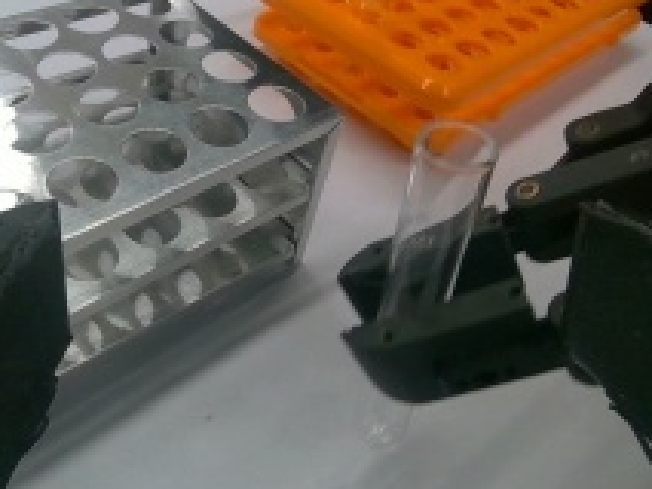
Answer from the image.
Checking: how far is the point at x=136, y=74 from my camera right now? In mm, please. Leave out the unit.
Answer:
204
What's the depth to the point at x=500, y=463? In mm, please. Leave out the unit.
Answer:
227
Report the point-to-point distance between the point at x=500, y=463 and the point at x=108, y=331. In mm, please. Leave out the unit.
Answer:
134
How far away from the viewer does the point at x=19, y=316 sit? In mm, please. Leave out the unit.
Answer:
79
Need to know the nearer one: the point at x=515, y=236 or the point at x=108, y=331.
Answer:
point at x=515, y=236
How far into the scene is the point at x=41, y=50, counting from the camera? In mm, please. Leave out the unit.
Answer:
204
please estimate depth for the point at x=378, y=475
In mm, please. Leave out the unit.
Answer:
214
